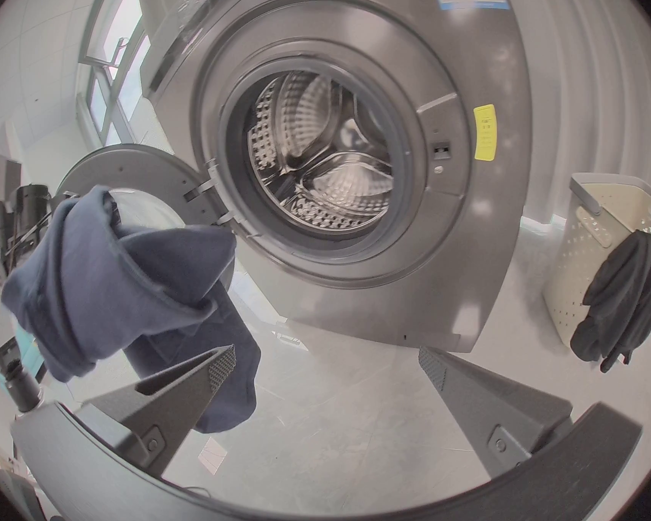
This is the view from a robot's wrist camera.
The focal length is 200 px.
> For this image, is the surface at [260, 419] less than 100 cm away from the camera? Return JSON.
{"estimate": true}
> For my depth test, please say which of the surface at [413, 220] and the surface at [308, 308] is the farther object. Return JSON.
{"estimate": "surface at [308, 308]"}
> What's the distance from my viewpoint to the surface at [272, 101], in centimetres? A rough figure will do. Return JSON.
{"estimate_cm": 45}
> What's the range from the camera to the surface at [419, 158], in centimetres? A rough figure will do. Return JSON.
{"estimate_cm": 19}
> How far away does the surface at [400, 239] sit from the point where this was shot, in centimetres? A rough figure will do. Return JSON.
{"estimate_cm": 27}
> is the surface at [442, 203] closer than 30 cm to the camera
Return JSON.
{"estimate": true}
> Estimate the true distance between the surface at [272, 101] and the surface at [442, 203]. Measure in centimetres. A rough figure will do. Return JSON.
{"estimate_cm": 54}
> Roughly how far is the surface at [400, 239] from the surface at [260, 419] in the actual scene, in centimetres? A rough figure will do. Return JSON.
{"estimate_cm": 56}
